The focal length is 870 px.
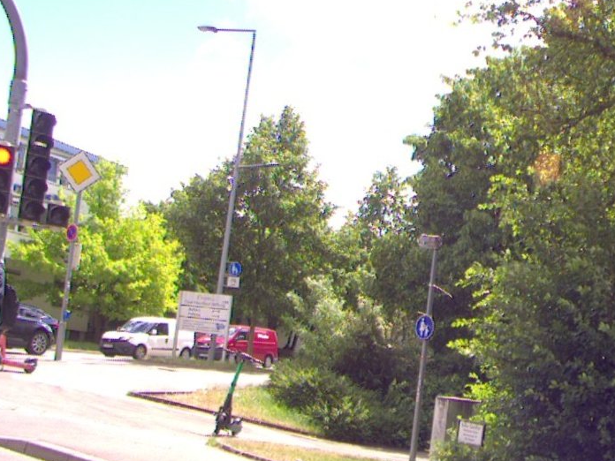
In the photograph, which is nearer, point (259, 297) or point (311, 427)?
point (311, 427)

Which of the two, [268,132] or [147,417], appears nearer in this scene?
[147,417]

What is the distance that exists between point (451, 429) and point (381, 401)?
26.2 feet

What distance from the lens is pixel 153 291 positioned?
48297mm

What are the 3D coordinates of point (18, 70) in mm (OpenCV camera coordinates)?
(-3492, -1850, 11982)

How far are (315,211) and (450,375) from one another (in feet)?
27.8

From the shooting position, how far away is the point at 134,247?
165ft

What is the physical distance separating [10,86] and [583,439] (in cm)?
822

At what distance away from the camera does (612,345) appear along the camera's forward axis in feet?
28.4

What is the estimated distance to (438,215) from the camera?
26.0 meters

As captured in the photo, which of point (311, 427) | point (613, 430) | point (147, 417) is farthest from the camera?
point (311, 427)

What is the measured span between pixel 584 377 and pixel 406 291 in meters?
17.0

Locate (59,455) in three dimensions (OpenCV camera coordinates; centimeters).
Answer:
(-224, 201, 836)

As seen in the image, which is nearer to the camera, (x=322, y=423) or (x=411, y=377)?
(x=322, y=423)

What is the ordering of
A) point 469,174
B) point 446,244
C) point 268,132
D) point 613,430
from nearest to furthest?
point 613,430 → point 469,174 → point 446,244 → point 268,132

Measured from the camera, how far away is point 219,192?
28.9 m

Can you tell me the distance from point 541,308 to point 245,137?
22.1m

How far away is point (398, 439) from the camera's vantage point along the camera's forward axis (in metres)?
20.5

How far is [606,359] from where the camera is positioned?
8.78m

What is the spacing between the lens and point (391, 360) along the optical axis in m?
21.8

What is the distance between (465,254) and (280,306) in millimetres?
6946

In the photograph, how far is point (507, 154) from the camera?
383 inches

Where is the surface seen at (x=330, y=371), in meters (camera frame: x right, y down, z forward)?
(0.56, 3.29, 21.16)
